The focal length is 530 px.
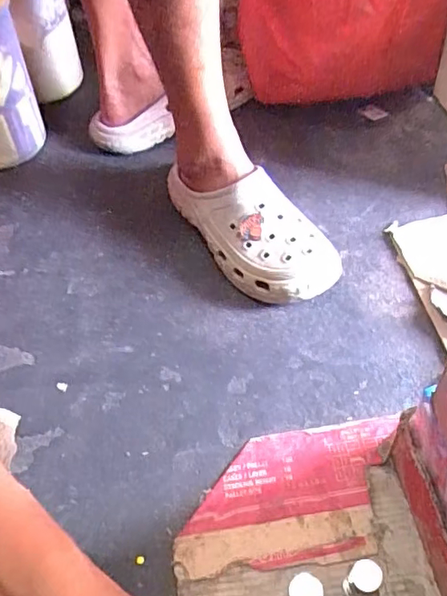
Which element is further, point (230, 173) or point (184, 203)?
point (184, 203)

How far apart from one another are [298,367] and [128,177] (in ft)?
1.308

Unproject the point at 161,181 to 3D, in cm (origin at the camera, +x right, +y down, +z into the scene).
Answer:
(-8.6, -16.4, 76.4)

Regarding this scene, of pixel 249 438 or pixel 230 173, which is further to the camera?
pixel 230 173

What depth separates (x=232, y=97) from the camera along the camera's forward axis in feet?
2.893

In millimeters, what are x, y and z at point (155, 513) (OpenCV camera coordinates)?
(-63, 198, 486)

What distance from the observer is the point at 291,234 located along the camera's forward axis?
0.617 meters

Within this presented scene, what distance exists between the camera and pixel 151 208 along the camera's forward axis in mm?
742

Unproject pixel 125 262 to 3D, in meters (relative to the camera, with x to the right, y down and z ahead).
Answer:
(-0.125, -0.045, 0.693)

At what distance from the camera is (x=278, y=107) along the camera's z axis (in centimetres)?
86.1

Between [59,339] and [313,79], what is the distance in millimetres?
521

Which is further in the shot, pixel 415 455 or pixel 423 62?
pixel 423 62

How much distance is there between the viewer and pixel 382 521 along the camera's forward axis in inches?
18.03

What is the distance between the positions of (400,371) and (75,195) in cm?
50.2

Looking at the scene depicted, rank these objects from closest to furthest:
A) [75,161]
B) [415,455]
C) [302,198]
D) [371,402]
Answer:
[415,455] < [371,402] < [302,198] < [75,161]

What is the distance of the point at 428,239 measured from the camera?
696 millimetres

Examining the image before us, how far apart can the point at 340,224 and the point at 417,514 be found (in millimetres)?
385

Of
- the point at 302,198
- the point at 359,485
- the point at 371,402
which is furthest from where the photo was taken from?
the point at 302,198

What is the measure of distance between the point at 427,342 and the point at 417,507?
19.7 cm

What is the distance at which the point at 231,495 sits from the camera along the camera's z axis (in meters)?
0.488

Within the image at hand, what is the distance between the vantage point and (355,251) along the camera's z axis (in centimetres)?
67.4

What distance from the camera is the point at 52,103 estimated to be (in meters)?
0.908

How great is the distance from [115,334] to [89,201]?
0.238 m
